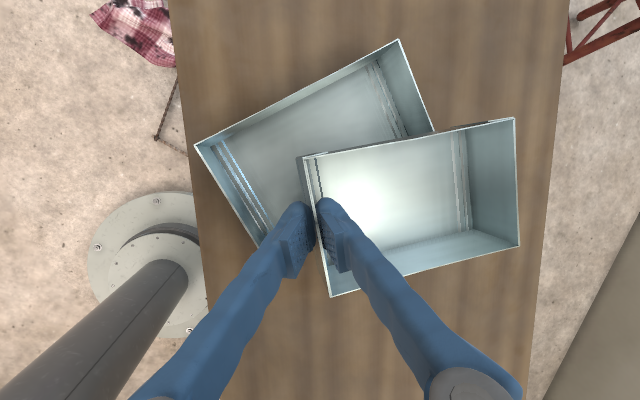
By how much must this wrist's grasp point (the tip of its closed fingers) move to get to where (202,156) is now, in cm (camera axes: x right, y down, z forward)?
(-8.7, -4.7, 2.8)

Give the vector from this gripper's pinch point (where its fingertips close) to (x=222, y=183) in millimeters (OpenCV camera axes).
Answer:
(-78, -27, 46)

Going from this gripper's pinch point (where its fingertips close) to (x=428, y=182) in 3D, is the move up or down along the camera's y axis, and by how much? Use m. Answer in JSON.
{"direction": "up", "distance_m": 0.028}

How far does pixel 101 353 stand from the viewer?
18.45 inches

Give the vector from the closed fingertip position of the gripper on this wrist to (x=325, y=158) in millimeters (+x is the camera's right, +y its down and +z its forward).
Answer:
(7, -44, 20)

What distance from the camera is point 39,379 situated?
39.1cm

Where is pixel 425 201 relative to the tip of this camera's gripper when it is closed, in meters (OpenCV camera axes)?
(0.088, -0.012, 0.039)

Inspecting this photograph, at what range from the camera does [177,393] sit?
0.074 meters

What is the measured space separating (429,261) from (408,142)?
8.9 cm

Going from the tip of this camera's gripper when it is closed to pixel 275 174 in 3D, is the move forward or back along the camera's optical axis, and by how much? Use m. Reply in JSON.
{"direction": "forward", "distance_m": 0.086}

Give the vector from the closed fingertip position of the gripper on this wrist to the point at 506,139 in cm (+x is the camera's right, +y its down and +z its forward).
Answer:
(12.6, -5.3, 0.0)

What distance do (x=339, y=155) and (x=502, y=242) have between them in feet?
0.440

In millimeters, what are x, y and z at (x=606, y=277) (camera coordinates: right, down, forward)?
(1414, 382, 1322)

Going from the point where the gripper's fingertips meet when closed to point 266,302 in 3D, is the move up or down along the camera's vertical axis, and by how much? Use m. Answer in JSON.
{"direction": "down", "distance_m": 0.033}

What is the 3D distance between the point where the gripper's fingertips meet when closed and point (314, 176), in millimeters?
37

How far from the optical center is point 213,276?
271 millimetres

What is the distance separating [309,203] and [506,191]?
0.452ft

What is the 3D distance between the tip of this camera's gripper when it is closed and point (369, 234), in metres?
0.057

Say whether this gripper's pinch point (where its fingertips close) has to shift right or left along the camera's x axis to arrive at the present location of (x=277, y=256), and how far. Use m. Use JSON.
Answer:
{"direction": "left", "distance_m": 0.018}

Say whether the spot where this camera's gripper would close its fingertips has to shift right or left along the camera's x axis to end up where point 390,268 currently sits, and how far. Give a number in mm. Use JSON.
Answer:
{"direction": "right", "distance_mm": 31}
